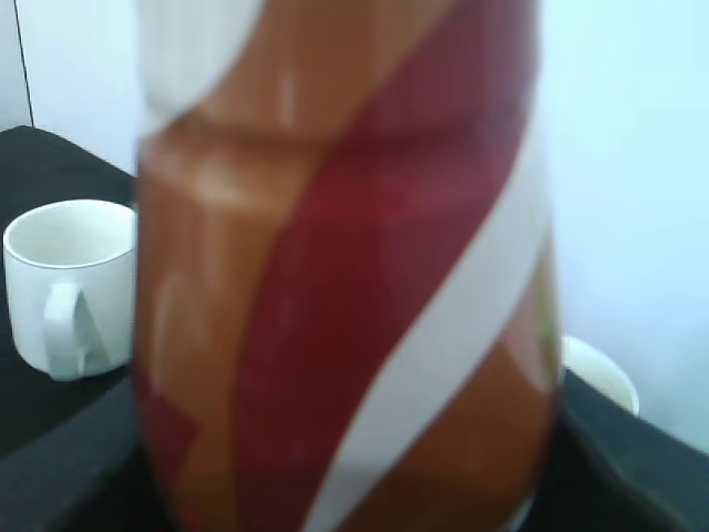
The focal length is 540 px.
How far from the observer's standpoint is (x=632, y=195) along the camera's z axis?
348mm

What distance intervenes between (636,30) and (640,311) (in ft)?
0.60

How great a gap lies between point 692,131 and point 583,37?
0.276ft

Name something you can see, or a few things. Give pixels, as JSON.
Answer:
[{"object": "white mug", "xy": [67, 283]}, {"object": "white swirl", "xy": [441, 345]}]

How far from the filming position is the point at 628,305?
37.9 cm

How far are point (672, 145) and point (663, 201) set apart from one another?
1.38 inches

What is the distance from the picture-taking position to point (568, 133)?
350 mm

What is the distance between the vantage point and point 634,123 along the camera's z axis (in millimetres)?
331

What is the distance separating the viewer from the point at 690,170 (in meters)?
0.33

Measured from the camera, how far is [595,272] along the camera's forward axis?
0.38 m

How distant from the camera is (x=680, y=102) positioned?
0.32 meters

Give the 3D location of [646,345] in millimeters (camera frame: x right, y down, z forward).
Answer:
(203, 70, 385)

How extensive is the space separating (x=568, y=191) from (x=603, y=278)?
0.222 ft

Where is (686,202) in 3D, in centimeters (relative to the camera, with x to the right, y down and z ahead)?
(20.1, -2.7, 33.5)

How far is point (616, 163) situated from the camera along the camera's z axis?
0.34 m
